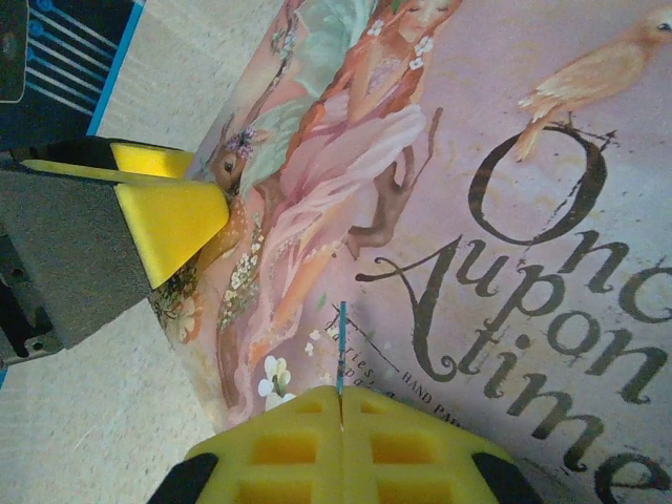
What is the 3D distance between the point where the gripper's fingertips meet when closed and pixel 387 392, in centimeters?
1.1

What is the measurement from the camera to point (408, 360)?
0.302 ft

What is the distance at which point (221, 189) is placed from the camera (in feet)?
0.53

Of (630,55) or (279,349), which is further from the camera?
(279,349)

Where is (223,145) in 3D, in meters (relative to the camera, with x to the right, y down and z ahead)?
(-0.048, -0.046, 0.171)

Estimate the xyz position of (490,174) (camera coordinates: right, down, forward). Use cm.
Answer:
(3.5, -1.8, 9.3)

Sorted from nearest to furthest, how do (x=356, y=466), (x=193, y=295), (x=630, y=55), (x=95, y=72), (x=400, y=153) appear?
(x=356, y=466)
(x=630, y=55)
(x=400, y=153)
(x=193, y=295)
(x=95, y=72)

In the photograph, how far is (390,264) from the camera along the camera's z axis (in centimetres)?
10.1

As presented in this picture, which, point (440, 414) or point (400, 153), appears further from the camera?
point (400, 153)

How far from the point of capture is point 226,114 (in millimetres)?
176

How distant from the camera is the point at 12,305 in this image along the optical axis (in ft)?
0.43

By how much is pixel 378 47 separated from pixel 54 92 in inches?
25.38

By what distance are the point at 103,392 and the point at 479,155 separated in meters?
0.39

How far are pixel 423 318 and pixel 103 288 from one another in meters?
0.10

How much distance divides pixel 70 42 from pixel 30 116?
122 mm

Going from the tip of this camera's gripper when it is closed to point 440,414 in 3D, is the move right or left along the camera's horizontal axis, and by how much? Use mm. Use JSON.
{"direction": "right", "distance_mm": 20}

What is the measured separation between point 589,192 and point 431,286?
0.04 m

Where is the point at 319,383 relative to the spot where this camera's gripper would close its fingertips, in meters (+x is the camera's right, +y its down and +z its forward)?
(-0.006, -0.001, 0.015)

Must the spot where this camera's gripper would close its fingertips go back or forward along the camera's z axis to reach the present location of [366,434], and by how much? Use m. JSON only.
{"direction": "back", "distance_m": 0.023}

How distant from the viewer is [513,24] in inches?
3.89

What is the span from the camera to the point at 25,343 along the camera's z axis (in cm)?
13.5

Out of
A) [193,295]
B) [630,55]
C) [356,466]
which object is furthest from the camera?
[193,295]

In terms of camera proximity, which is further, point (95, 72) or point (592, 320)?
point (95, 72)

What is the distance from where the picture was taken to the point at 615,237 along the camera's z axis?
73mm

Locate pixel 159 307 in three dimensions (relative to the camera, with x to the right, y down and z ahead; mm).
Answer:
(-75, 21, 171)

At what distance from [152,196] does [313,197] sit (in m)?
0.05

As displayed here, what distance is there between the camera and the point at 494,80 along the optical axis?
0.324 feet
